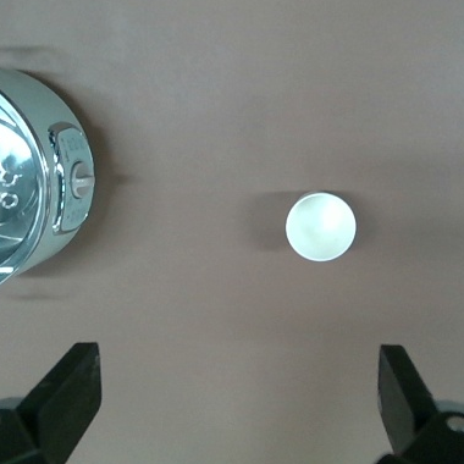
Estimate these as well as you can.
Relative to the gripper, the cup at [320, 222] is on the right.
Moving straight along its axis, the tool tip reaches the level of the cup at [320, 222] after 37.6 cm.
